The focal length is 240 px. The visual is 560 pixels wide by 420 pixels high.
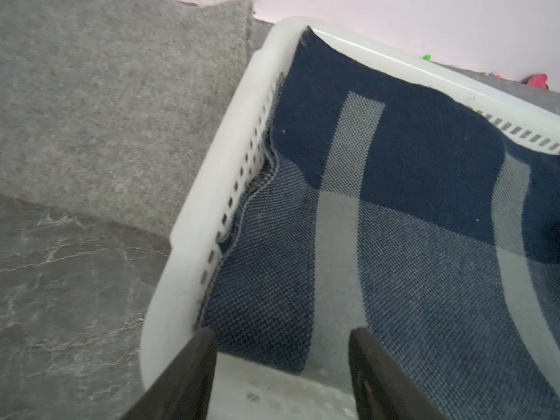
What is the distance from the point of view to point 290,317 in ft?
0.387

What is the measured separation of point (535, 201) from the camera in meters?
0.208

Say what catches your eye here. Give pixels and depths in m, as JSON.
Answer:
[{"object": "grey cloth", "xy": [84, 109], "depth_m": 0.193}, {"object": "basket", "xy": [194, 236], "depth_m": 0.110}, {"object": "navy check scarf", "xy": [412, 277], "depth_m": 0.158}]

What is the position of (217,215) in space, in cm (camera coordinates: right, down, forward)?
(-3.2, 0.3, 12.0)

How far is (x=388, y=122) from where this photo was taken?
0.190 meters

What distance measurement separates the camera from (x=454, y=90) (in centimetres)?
21.4

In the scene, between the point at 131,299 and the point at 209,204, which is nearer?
the point at 209,204

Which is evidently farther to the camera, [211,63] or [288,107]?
[211,63]

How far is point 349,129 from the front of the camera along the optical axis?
0.182m

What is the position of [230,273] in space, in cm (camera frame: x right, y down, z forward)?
(-2.6, 3.0, 12.1)

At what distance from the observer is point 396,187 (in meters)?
0.182

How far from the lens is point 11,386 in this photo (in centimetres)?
15.4

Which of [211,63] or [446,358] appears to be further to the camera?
[211,63]

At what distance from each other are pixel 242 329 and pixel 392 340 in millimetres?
86

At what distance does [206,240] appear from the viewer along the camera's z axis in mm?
113

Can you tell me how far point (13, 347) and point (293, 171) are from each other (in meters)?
0.226

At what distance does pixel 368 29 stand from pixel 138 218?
442 millimetres

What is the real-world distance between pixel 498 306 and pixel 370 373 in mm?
149
